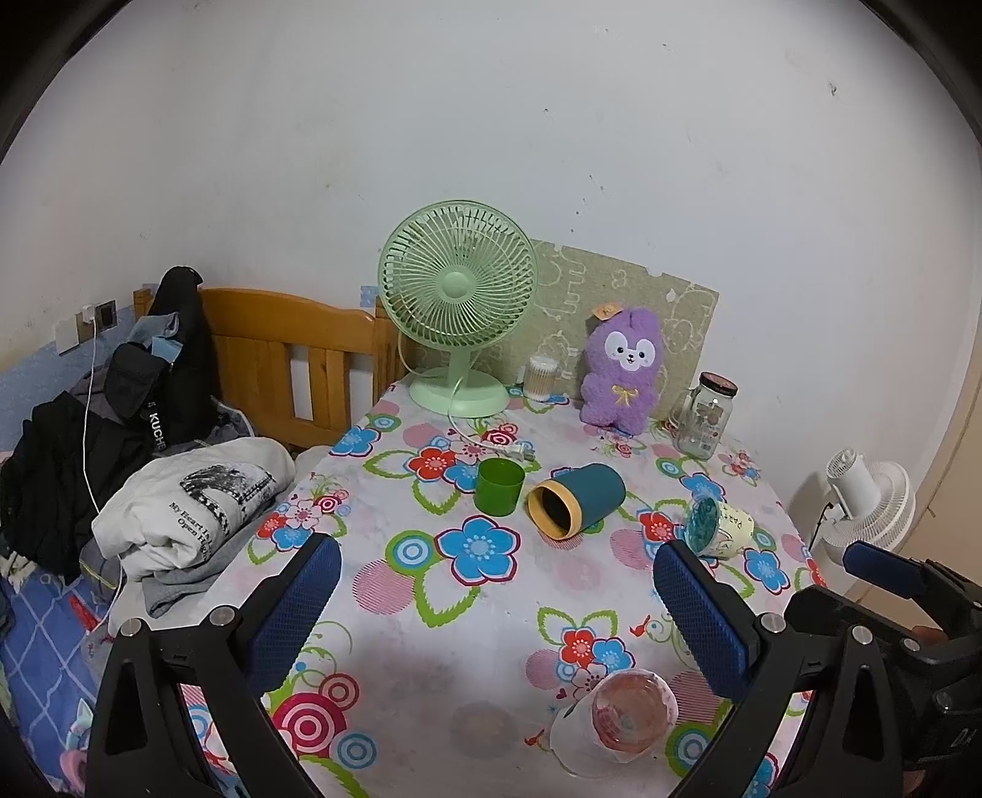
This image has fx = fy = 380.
Would a line sliding down from the top of the photo reach the small green cup at (498,487) before the green desk fan at (458,301)? -> No
If the green desk fan at (458,301) is struck on the side facing toward the purple plush toy at (622,369), which way does it get knocked from the camera's view, left or right? -> Left
